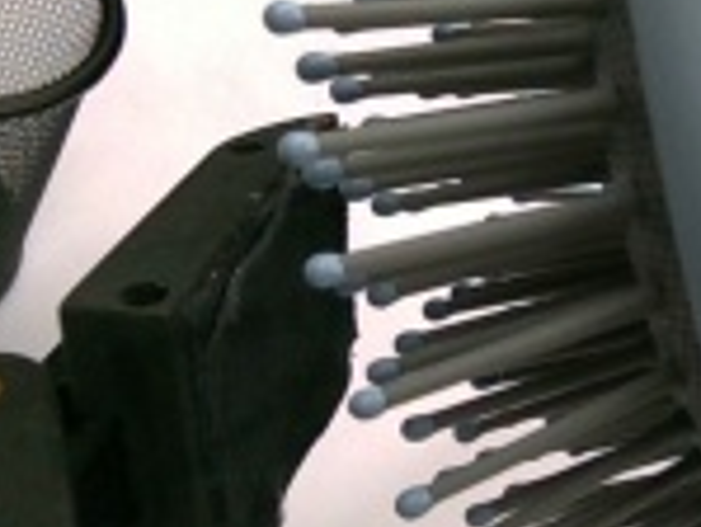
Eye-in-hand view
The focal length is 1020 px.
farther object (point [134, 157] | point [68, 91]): point [134, 157]
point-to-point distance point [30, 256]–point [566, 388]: 267 millimeters
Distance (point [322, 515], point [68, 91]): 145 millimeters
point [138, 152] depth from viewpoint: 380 millimeters
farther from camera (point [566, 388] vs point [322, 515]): point [322, 515]
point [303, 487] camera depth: 323 millimeters
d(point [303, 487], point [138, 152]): 133 millimeters
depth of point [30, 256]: 337 millimeters
